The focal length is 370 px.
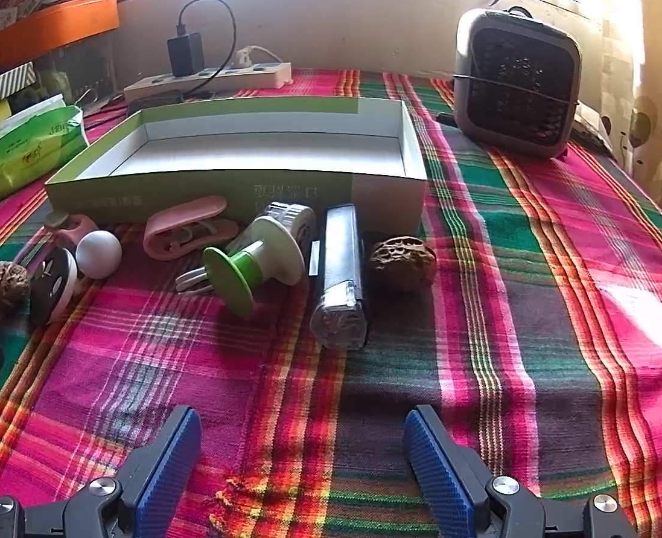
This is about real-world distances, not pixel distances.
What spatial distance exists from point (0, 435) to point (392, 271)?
0.622 ft

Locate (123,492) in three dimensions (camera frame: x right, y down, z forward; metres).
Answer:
(-0.046, 0.048, 0.062)

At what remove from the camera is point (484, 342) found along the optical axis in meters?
0.15

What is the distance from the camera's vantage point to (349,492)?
0.10 m

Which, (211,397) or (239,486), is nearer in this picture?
(239,486)

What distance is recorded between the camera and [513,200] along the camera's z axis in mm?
240

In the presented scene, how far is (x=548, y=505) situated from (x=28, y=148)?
1.510 ft

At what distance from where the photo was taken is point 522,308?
163 millimetres

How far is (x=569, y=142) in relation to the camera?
379 millimetres

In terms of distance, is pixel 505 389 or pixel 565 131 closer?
pixel 505 389

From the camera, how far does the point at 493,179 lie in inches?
10.48

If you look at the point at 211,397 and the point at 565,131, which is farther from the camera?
the point at 565,131

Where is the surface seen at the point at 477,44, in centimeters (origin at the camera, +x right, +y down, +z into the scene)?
(13.1, -20.0, 26.5)

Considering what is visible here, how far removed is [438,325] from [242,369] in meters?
0.08

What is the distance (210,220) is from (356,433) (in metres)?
0.14

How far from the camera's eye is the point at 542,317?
0.16 metres

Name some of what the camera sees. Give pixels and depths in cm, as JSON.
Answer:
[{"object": "small heater", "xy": [517, 81], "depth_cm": 27.0}, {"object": "open green cardboard box", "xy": [182, 187], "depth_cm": 19.2}]

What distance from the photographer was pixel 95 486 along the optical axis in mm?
60
